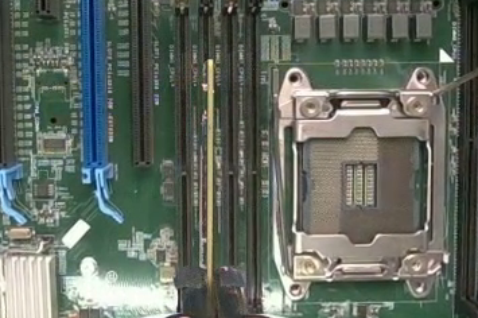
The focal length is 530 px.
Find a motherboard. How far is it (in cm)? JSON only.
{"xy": [193, 64], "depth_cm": 23.2}
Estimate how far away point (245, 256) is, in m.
0.236
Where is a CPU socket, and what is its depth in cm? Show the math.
Pixel: (361, 154)
Edge pixels: (358, 91), (360, 280)
Size in pixels = √((360 − 358)² + (280 − 91)²) = 189 px
Real size ≈ 8.3 cm
Distance = focal length × real size / size in pixels = 530 × 8.3 / 189 = 23.3 cm
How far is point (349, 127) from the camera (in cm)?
23.0
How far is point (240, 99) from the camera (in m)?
0.233
